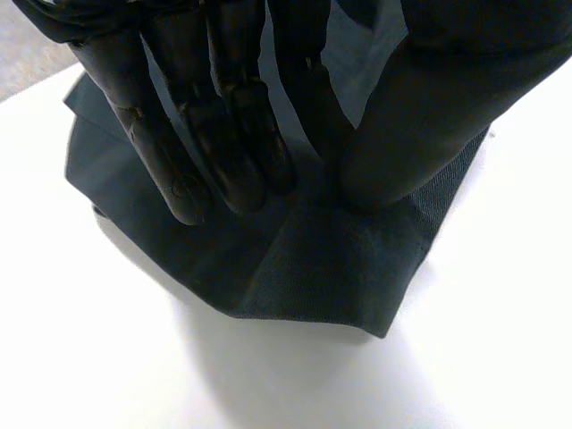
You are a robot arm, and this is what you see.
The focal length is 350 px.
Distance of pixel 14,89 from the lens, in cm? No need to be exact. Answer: 57cm.
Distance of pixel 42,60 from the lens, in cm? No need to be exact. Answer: 58cm.
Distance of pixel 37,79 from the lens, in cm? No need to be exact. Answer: 58cm.
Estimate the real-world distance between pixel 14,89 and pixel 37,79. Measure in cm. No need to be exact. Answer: 4cm.
